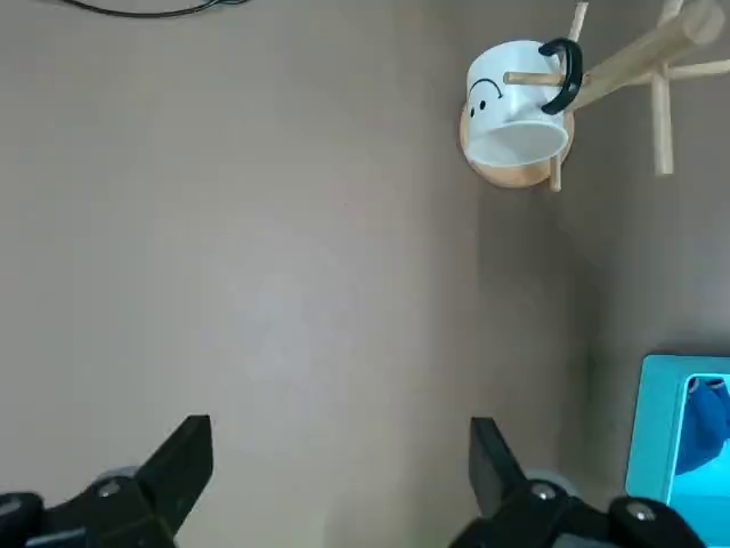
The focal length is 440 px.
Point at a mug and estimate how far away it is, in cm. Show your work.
Pixel: (516, 120)
Endpoints: (523, 164), (525, 40)
Apparent span = sqrt((525 - 523)**2 + (164 - 40)**2) = 124 px
Real span ~ 11.9 cm
Distance from the camera = focal length * real span / apparent span = 440 * 11.9 / 124 = 42.2 cm
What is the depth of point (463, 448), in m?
0.66
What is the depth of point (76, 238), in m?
0.62
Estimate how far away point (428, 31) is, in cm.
57.7
